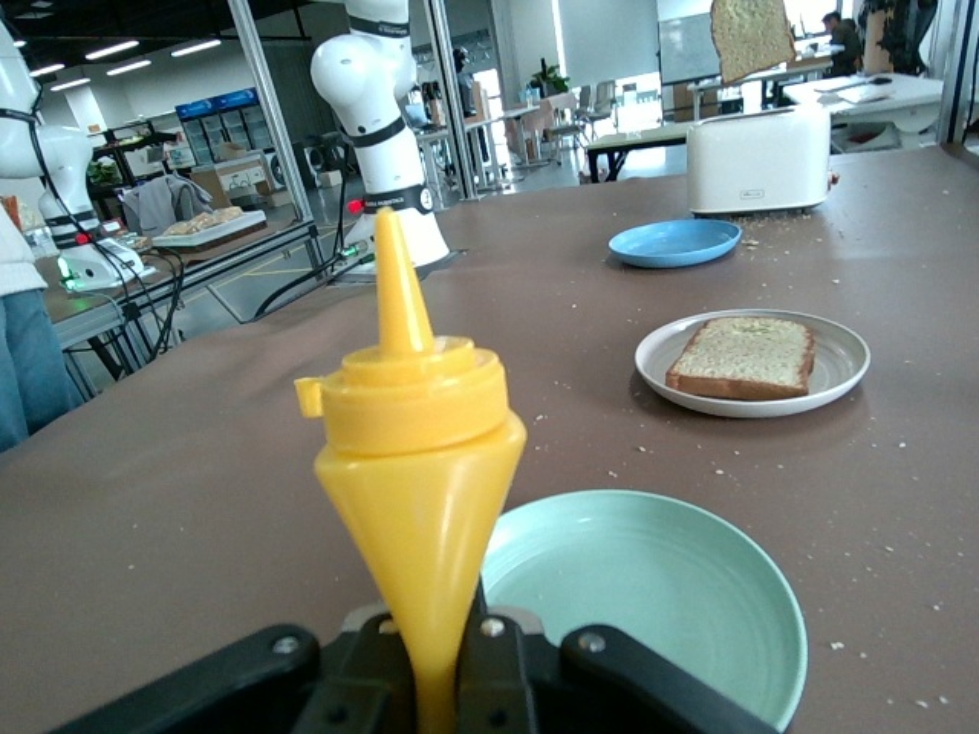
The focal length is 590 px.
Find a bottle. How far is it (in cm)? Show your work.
Position in the image: (416, 462)
Edges: (334, 503), (524, 429)
Span in the image = sqrt((524 - 334)**2 + (503 - 429)**2) = 204 px
Actual span ~ 4.1 cm
Depth = focal length * actual span / span in the image = 590 * 4.1 / 204 = 11.9 cm
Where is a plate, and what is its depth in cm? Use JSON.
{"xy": [842, 366], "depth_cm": 51.3}
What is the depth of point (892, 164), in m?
1.230
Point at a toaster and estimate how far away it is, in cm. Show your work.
Position in the image: (762, 161)
Edges: (756, 113), (762, 209)
Span in the image = sqrt((762 - 756)**2 + (209 - 113)**2) = 96 px
Actual span ~ 15.7 cm
Depth = focal length * actual span / span in the image = 590 * 15.7 / 96 = 96.5 cm
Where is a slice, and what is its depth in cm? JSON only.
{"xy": [739, 358], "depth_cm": 53.3}
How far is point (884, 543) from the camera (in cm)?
34.8
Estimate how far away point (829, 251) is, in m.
0.816
